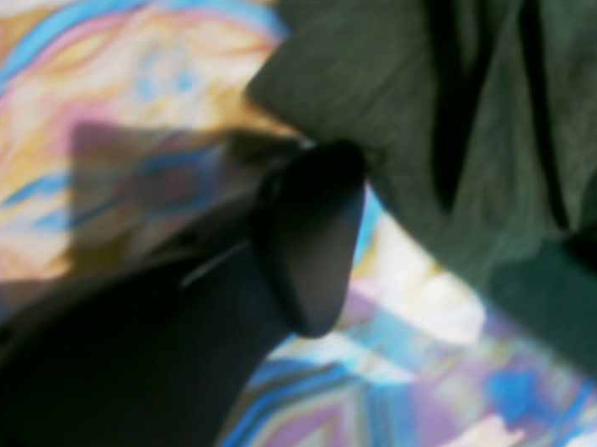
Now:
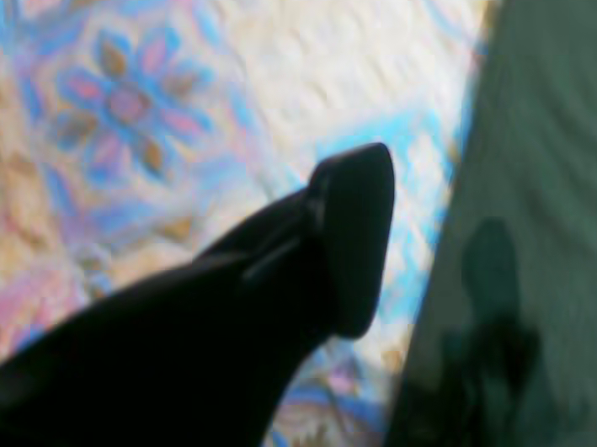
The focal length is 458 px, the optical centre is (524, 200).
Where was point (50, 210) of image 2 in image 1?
out of view
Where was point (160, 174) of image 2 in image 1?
out of view
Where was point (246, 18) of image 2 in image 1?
out of view
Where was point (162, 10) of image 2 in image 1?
out of view
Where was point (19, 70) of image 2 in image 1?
out of view
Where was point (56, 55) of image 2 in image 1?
out of view
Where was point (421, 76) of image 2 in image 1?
out of view
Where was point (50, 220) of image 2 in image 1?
out of view
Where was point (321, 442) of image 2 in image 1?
out of view
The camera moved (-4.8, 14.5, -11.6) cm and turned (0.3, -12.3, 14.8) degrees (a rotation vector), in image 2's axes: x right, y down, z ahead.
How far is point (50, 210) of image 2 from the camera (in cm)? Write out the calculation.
Same point in image 1: out of view, so can't triangulate
Depth: about 19.2 cm
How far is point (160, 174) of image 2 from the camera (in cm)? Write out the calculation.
Same point in image 1: out of view, so can't triangulate
Depth: about 19.9 cm
